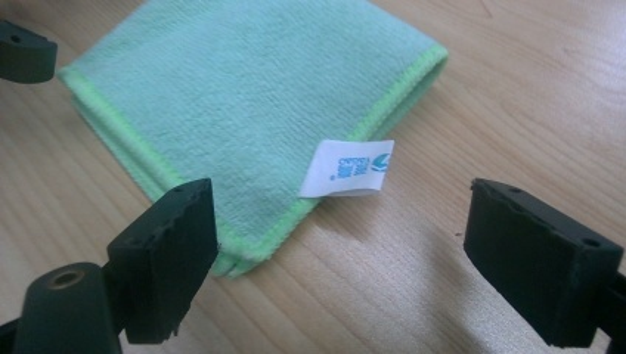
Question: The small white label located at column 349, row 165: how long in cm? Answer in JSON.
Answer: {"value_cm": 2.8}

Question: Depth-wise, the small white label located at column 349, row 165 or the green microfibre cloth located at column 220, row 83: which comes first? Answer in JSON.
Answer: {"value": "small white label"}

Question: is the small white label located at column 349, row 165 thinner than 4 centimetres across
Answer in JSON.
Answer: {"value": true}

